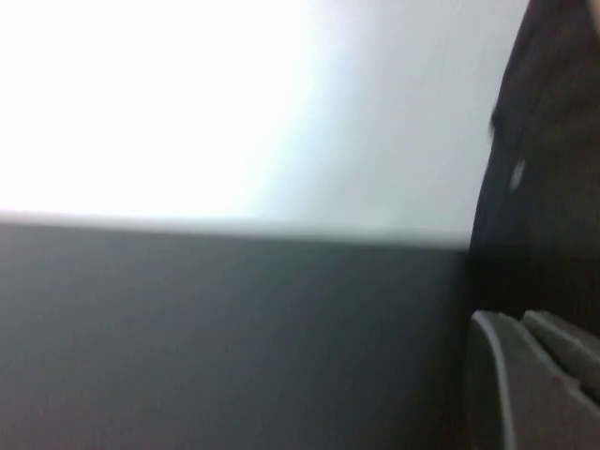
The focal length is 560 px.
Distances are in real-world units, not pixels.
Input: Length of the straight line joining point (x=352, y=82) and point (x=284, y=93)?
Output: roughly 67 mm
Input: Camera-to-point (x=258, y=80) range?
Output: roughly 560 mm
Input: i need the depth for point (x=304, y=122)
Output: roughly 574 mm
Input: So is point (x=293, y=105) further from the camera than 400 mm, would you say? True or false?
Output: true
Input: How far is point (x=442, y=111) from where the picture was taken?
Output: roughly 559 mm
Input: From this vantage point, how far off is point (x=352, y=82)?
Output: roughly 555 mm
Input: Tell me the distance from the camera to point (x=158, y=45).
Output: roughly 554 mm
Input: What distance separates point (x=284, y=93) from the camera?
Output: roughly 564 mm
